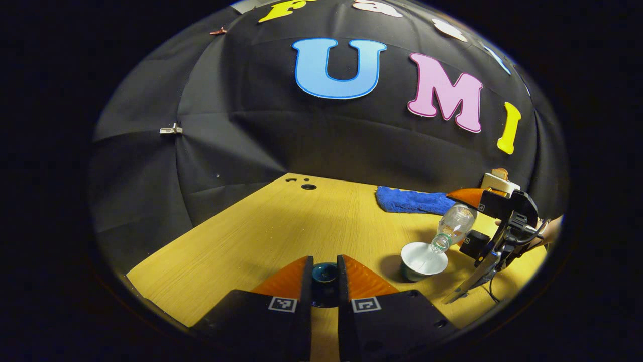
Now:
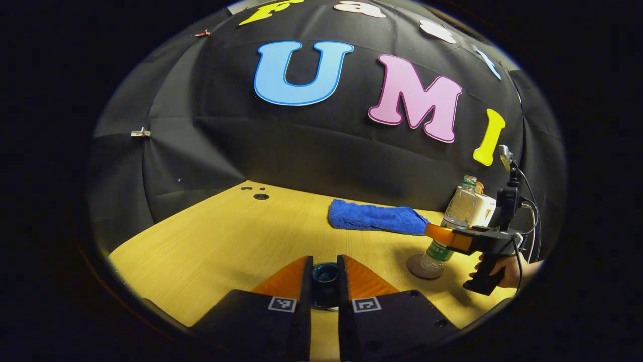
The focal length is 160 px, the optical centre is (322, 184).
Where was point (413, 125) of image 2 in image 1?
[446, 117]
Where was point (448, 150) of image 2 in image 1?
[476, 139]
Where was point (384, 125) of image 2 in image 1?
[421, 117]
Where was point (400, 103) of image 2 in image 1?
[433, 97]
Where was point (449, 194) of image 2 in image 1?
[479, 181]
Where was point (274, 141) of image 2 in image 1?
[319, 133]
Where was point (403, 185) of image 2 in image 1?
[439, 173]
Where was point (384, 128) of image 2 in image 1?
[422, 120]
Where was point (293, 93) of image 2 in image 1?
[337, 87]
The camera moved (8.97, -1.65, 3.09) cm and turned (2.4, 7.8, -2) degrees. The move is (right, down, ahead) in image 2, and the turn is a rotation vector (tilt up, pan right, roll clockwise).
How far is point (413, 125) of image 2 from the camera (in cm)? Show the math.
Same point in image 1: (446, 117)
Lens distortion: too large to triangulate
Estimated depth ~ 43.4 cm
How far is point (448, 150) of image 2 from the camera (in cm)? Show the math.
Same point in image 1: (476, 139)
Lens distortion: too large to triangulate
Estimated depth ~ 44.8 cm
